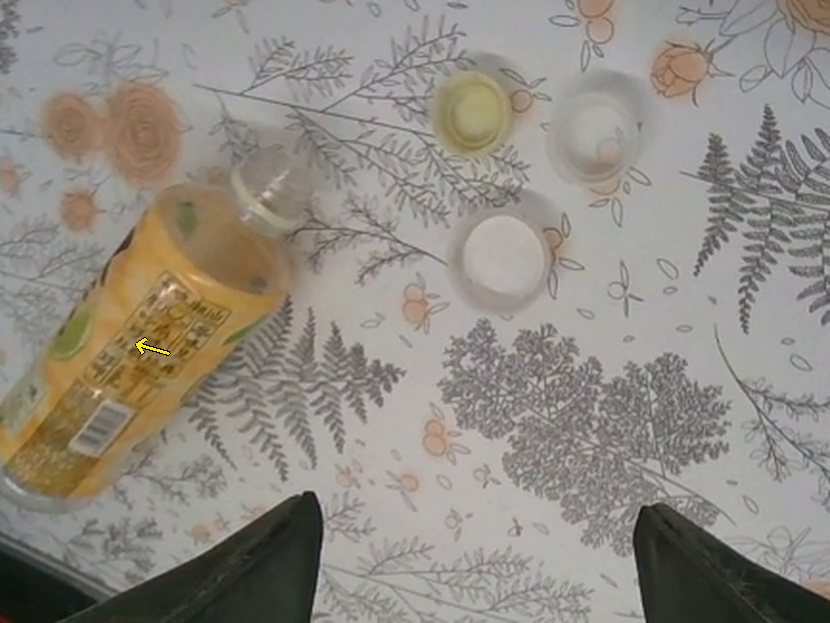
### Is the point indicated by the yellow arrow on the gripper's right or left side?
Left.

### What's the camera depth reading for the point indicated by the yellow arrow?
302 mm.

